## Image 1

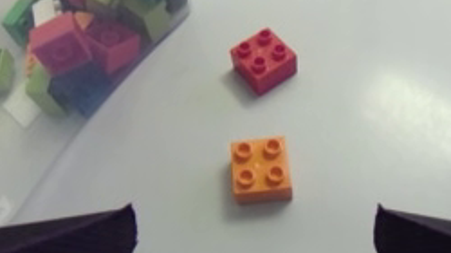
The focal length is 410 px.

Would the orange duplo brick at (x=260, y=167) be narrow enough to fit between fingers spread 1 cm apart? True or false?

false

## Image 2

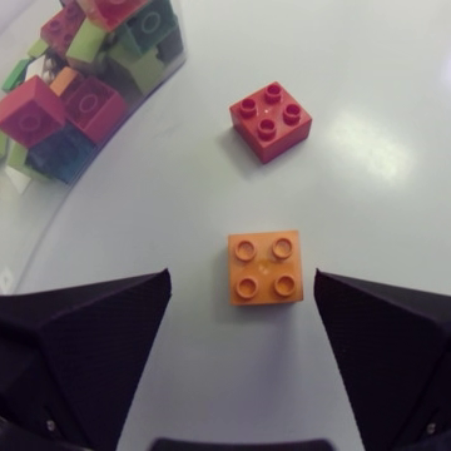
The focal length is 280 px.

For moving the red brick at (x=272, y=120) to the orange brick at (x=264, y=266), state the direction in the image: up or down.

down

